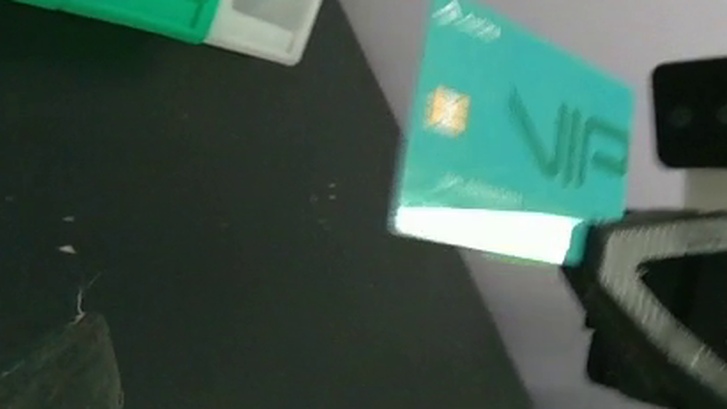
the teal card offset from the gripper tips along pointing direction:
0.076 meters.
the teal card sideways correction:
0.019 meters to the right.
